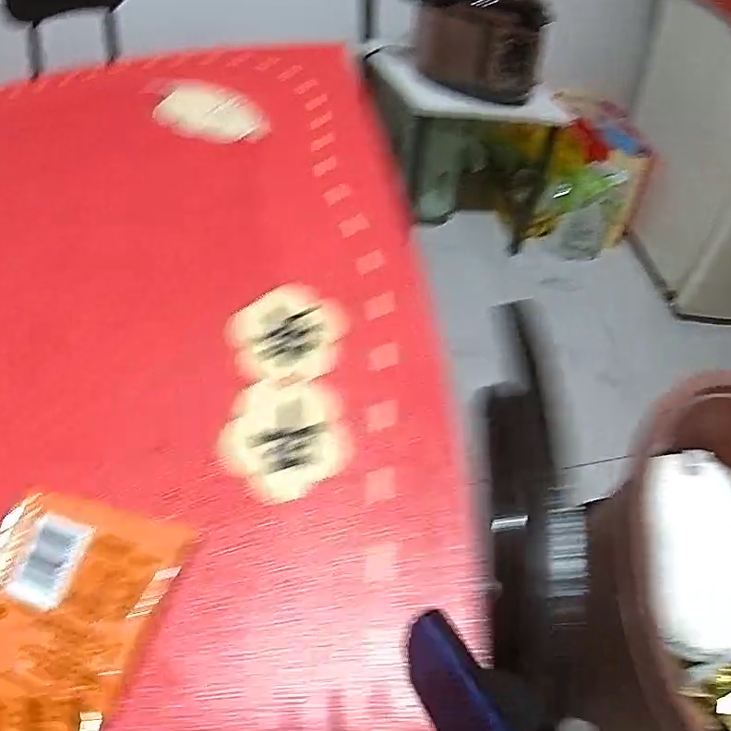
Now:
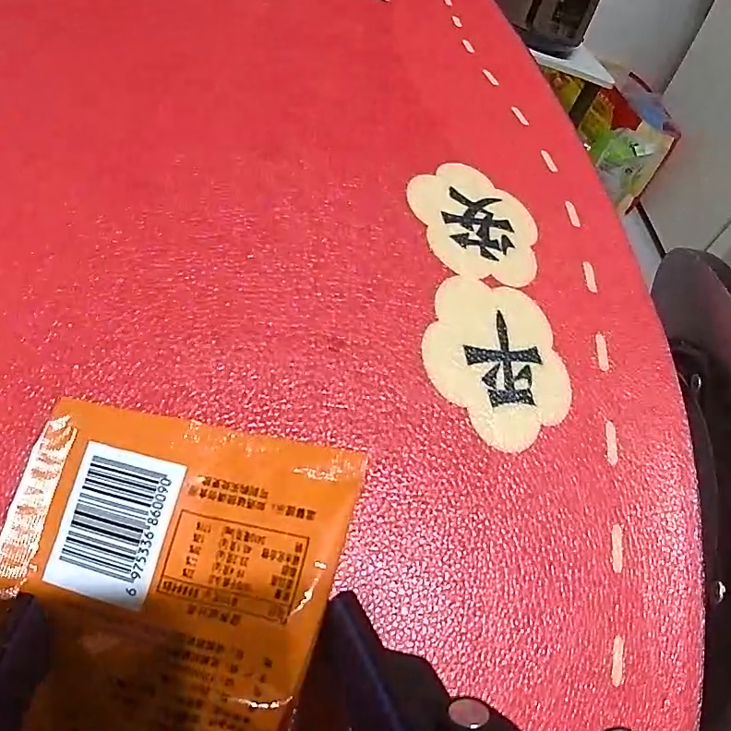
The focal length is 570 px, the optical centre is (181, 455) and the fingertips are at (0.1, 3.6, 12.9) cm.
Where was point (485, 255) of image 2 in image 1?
[293, 357]
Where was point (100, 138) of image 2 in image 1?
[39, 301]
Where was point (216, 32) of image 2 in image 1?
[119, 202]
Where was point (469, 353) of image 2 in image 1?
[261, 437]
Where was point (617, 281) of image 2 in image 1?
[415, 354]
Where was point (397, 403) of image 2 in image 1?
[201, 478]
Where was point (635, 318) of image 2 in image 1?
[423, 382]
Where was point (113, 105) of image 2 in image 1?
[49, 272]
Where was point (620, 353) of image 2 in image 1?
[404, 413]
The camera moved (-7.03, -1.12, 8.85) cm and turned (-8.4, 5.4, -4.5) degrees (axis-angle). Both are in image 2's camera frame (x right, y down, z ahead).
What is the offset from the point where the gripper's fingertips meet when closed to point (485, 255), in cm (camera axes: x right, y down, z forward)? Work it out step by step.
Same point in image 1: (293, 357)
Lens distortion: too large to triangulate
Estimated depth ≈ 16.1 cm
Right of the camera ≈ 10.1 cm
Down from the camera ≈ -6.7 cm
Offset = (right, down, depth) - fingertips = (10.1, -6.7, 16.1) - (0.1, 3.6, 12.9) = (10.0, -10.3, 3.2) cm
Would the fingertips close on that exact spot? no
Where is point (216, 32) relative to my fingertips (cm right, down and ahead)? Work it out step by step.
Same point in image 1: (119, 202)
Lens distortion: too large to triangulate
Estimated depth ≈ 21.2 cm
Right of the camera ≈ 1.6 cm
Down from the camera ≈ -19.8 cm
Offset = (right, down, depth) - fingertips = (1.6, -19.8, 21.2) - (0.1, 3.6, 12.9) = (1.5, -23.4, 8.3) cm
Would the fingertips close on that exact spot? no
